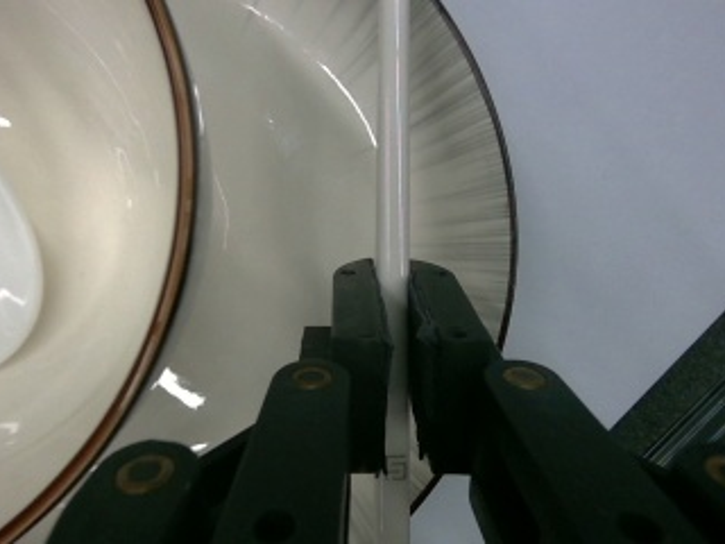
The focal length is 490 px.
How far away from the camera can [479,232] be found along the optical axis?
12.3cm

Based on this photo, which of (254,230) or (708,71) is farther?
(708,71)

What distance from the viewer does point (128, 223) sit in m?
0.117

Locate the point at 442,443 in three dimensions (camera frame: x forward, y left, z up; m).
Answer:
(0.080, -0.013, -0.028)

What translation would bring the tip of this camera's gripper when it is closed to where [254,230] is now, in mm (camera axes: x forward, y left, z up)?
(19, 34, 18)

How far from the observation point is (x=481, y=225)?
0.401ft

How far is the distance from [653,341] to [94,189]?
0.169 meters

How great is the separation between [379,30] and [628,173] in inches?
4.07

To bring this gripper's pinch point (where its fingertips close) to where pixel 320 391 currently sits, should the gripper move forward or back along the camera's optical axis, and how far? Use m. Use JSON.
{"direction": "back", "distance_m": 0.043}

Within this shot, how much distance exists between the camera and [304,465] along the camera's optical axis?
5.7cm

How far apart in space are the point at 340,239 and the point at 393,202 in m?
0.038

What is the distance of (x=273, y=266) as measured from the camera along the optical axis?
0.132 meters

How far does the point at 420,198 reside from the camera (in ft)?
0.408

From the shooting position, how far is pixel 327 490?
5.3 centimetres

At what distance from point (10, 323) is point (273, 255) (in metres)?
0.062

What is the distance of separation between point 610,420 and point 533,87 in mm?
107

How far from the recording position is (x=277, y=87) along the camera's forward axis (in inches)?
5.00

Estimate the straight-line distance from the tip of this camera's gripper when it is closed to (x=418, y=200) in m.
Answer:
0.029

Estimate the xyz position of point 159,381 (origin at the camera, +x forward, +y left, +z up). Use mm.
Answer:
(124, 52, -28)

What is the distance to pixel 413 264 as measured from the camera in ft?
0.364

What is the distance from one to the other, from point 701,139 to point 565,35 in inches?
2.24

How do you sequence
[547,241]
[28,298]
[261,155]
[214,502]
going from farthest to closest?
[547,241], [261,155], [28,298], [214,502]

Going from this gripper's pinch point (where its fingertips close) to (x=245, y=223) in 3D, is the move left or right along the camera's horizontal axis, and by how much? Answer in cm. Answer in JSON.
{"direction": "left", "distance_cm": 3.7}

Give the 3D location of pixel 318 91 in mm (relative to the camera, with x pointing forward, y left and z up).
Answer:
(128, 12, 47)

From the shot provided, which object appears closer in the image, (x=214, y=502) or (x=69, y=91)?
(x=214, y=502)

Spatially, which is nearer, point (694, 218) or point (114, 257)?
point (114, 257)

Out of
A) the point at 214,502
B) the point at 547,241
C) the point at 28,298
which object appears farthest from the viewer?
the point at 547,241
